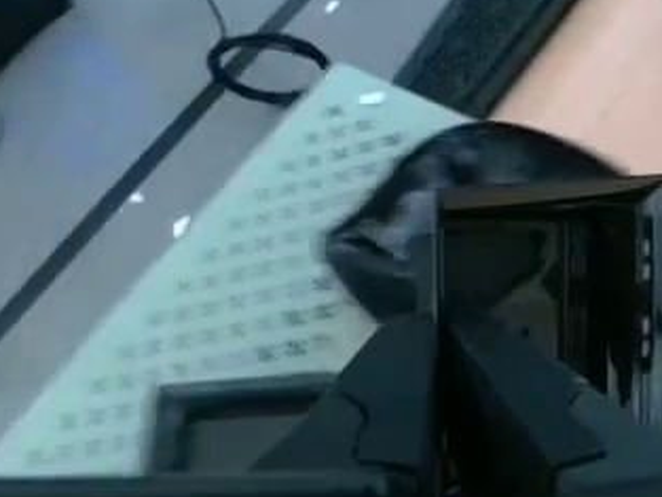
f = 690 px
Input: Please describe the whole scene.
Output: A dark gripper reaches in from the lower right over a pale, greenish surface covered in rows of small dark marks, with a shiny black object beside its jaws. A black rectangular frame-like object sits near the bottom, and a thin black loop lies near the top left. A glossy grey floor with a dark stripe shows on the left, and the picture is somewhat blurry.
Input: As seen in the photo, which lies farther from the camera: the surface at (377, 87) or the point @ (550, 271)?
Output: the surface at (377, 87)
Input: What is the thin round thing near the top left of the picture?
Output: A black ring or loop, perhaps coiled cable
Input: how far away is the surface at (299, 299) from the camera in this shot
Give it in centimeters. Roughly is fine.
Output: 25cm
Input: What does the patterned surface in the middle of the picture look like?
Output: A pale green board with rows of small dark marks
